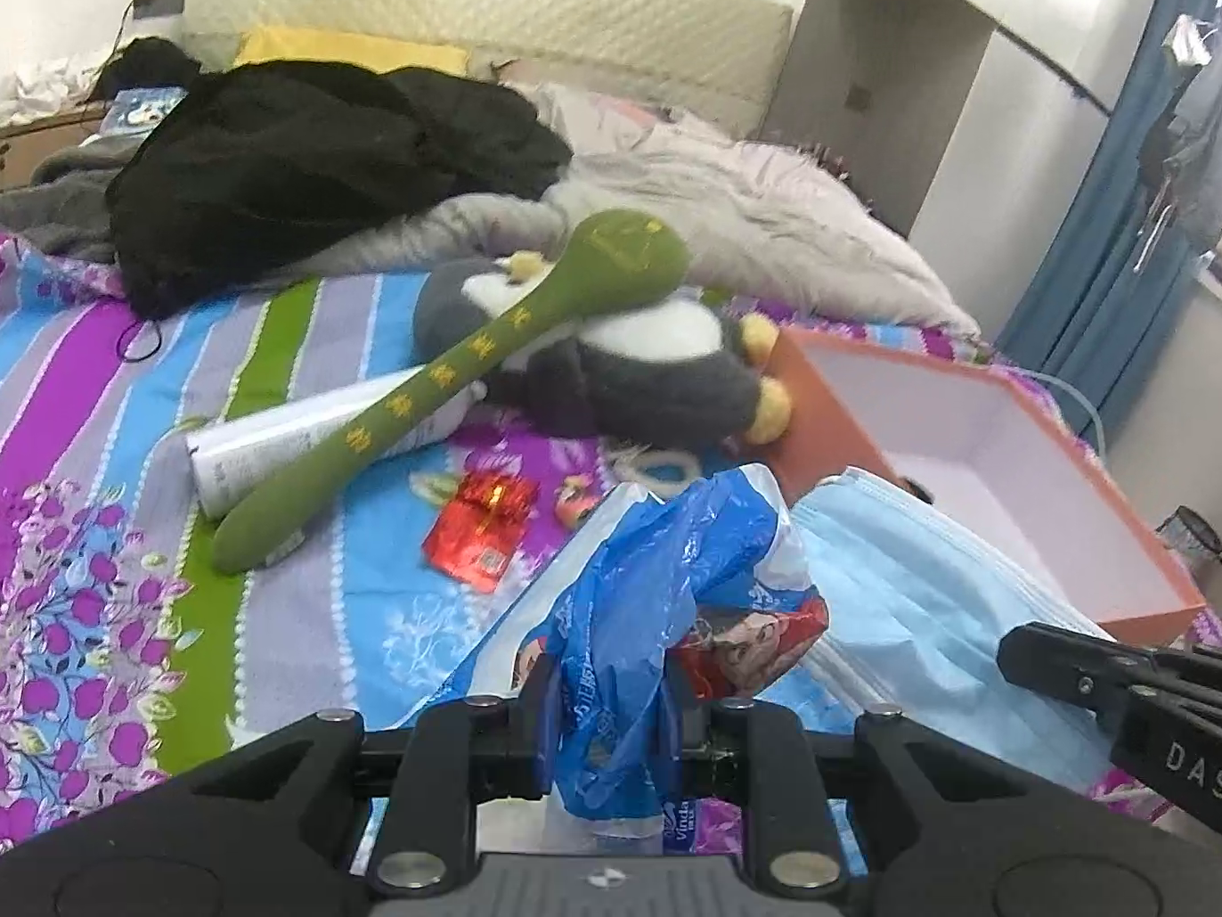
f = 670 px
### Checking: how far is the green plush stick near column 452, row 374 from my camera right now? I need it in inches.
Around 17.4 inches.

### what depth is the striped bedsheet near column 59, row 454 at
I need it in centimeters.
The depth is 37.7 centimeters.

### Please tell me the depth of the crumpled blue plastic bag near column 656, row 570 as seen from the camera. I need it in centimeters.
Looks like 16.9 centimeters.

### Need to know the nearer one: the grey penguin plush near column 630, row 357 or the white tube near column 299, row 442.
Looks like the white tube.

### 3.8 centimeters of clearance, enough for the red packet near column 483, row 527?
no

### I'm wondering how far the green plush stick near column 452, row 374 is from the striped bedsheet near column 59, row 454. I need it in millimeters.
About 321 millimeters apart.

